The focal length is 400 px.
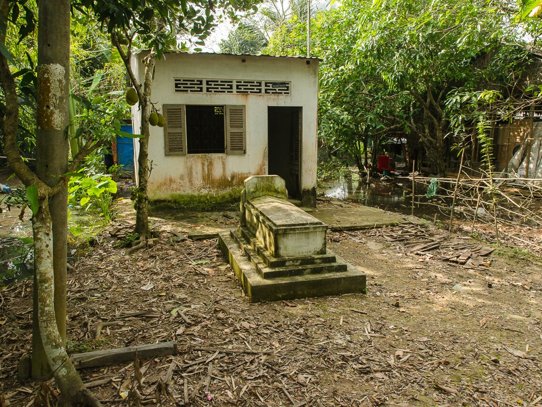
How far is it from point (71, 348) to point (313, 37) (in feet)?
50.0

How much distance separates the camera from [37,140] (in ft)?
8.66

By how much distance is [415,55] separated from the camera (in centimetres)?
1111

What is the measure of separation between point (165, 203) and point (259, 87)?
3446 mm

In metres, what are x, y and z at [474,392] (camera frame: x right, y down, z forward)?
(1.59, 1.47, 3.12)

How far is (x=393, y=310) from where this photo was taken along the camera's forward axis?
4.59 m

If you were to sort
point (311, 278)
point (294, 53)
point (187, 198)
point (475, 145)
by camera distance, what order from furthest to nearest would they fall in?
point (294, 53) → point (475, 145) → point (187, 198) → point (311, 278)

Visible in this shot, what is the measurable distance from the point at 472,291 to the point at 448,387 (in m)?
2.35

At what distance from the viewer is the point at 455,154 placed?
582 inches

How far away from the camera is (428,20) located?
10.1m

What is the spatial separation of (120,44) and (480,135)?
7.38 metres

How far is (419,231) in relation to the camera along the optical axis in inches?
305

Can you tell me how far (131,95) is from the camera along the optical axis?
566 cm

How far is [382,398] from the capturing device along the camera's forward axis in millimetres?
3047

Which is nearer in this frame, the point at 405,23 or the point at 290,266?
the point at 290,266

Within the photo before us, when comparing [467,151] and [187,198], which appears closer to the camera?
[187,198]

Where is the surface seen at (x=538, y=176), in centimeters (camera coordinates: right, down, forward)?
(824, -83, 1235)

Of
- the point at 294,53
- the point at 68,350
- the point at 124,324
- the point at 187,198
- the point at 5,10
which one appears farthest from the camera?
the point at 294,53

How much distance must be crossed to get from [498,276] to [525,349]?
2110mm

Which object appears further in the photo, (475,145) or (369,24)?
(475,145)

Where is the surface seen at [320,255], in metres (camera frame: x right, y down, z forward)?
(0.63, 0.66, 5.11)

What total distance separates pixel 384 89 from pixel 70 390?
12.9 metres

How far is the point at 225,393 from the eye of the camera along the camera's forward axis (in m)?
3.07
